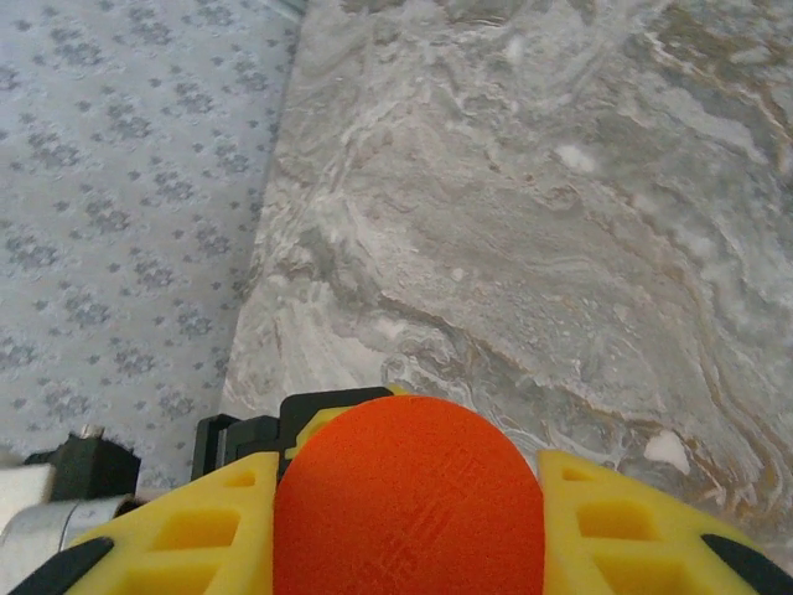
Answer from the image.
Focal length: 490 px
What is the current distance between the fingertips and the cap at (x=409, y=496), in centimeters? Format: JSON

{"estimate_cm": 1.2}

